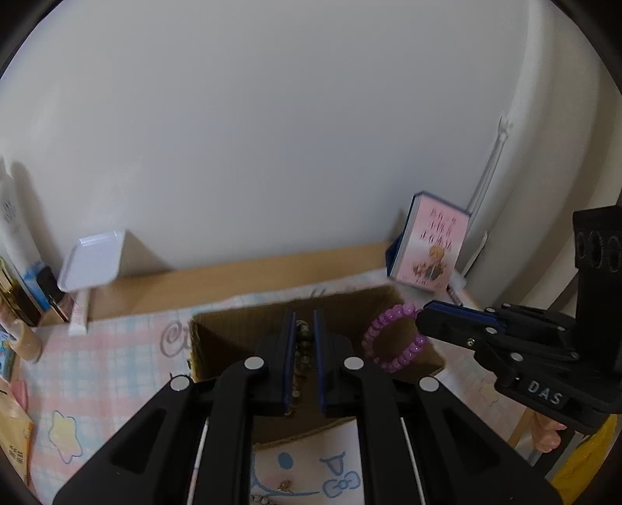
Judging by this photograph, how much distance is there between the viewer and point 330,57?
215 millimetres

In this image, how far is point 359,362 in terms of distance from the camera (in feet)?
0.259

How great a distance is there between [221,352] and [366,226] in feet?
1.177

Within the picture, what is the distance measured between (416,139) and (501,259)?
1.225ft

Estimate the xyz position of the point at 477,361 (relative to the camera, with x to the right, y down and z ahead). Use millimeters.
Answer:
(91, 54, 96)

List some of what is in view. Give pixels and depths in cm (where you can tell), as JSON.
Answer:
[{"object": "purple bead bracelet", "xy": [393, 337]}, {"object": "open cardboard box", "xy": [218, 342], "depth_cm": 17.3}]

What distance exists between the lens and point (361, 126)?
0.303 meters

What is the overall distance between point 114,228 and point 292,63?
0.308 meters

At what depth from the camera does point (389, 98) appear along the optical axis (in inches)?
11.15

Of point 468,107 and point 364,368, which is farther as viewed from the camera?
point 468,107

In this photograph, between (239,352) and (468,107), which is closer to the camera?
(239,352)

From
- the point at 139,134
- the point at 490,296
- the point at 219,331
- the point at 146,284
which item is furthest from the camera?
the point at 490,296

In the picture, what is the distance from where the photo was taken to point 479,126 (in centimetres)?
38.1

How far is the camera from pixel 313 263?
395 mm

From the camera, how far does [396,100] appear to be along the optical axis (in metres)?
0.288

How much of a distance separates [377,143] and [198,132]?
0.859ft

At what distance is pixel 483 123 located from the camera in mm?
378

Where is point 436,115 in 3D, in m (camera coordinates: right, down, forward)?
(0.234, -0.265, 0.329)
